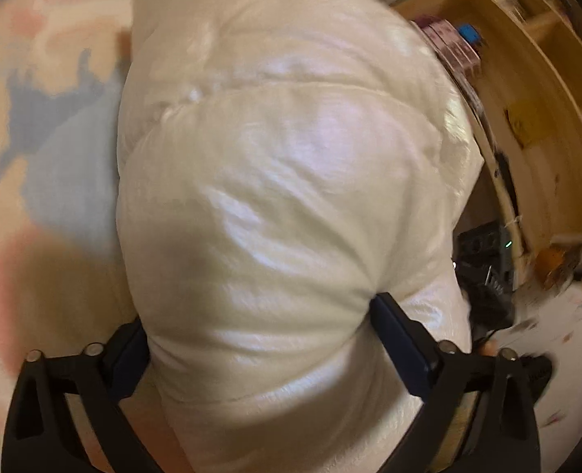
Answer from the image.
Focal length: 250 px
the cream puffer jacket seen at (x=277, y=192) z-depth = 0.069 m
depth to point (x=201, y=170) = 0.065 m
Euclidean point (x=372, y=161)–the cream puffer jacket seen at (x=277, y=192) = 0.038 m
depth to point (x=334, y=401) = 0.085 m
